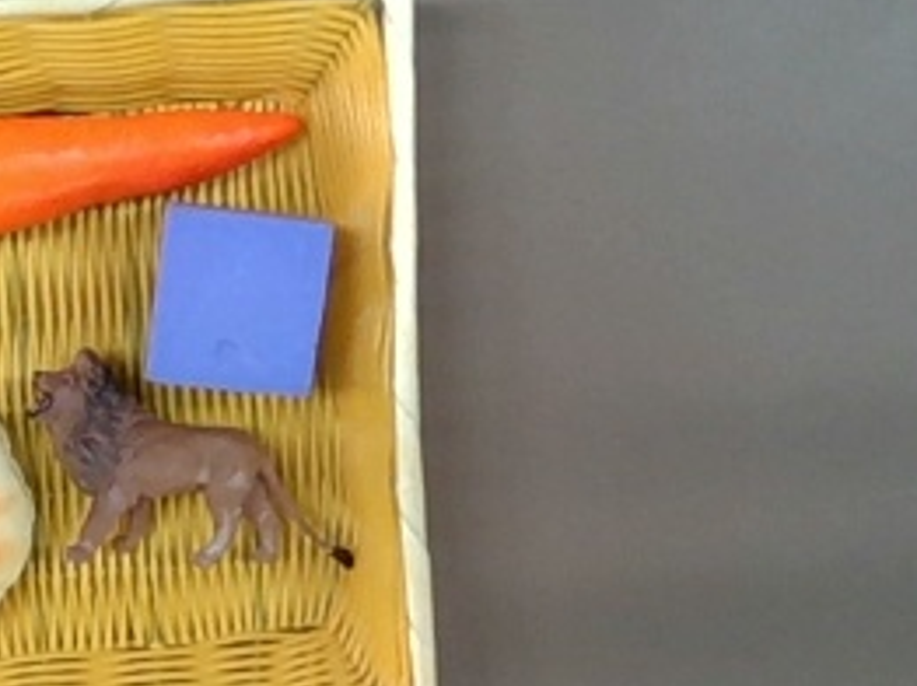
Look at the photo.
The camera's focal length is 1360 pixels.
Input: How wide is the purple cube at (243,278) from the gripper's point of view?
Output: Around 5.8 cm.
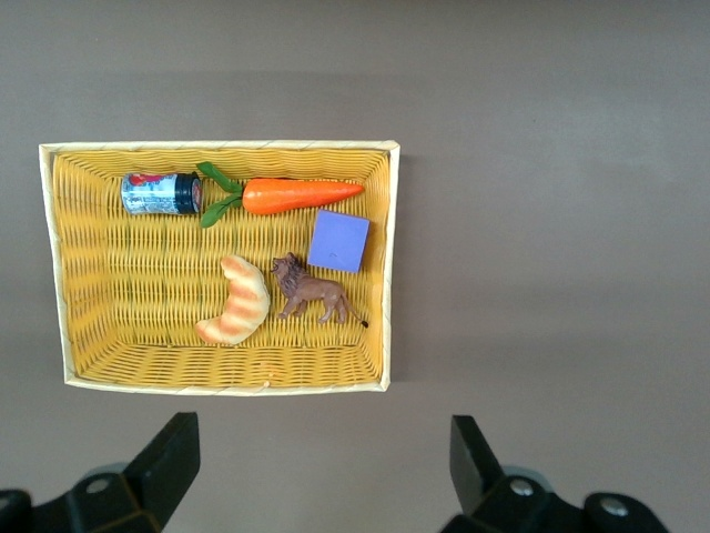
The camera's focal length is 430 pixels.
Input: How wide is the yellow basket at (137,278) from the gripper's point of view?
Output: Around 38.4 cm.
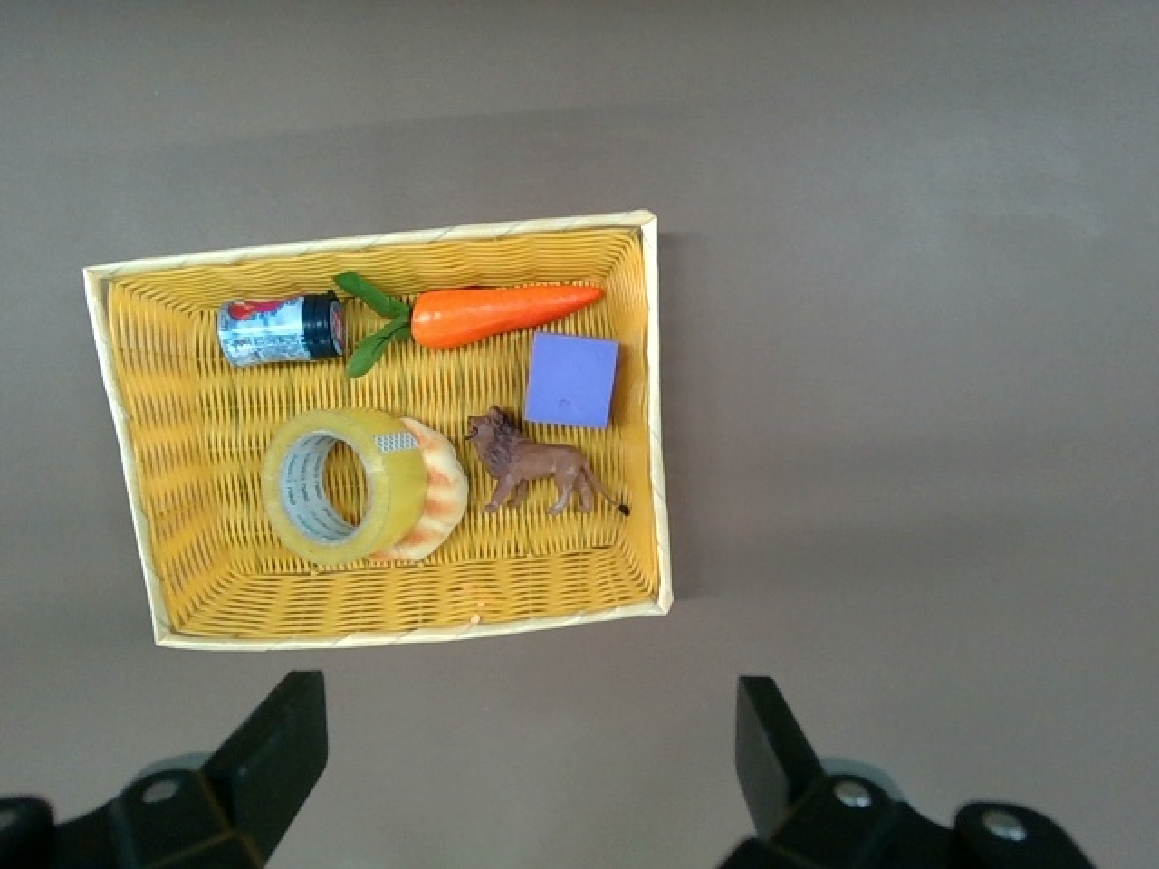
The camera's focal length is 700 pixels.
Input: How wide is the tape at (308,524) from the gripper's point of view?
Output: Around 11.9 cm.
